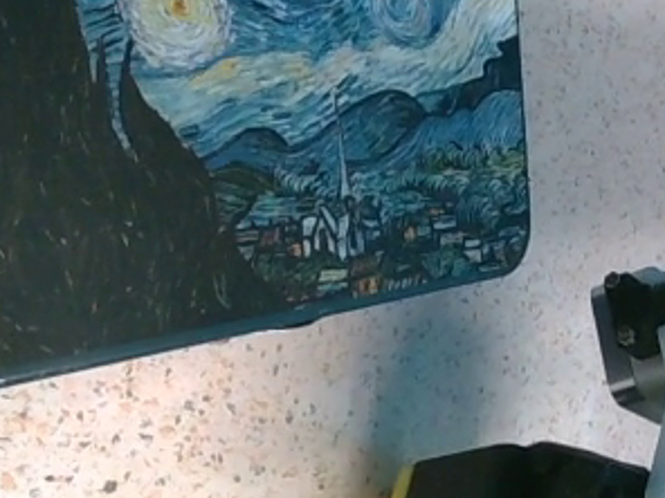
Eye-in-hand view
depth reading for the point at (x=198, y=328):
161 millimeters
nearer item, the point at (x=353, y=61) vs the point at (x=385, y=478):
The point at (x=353, y=61)
camera-nearest of the point at (x=297, y=474) and the point at (x=387, y=182):
The point at (x=387, y=182)
farther item, the point at (x=160, y=492) vs the point at (x=317, y=151):
The point at (x=160, y=492)
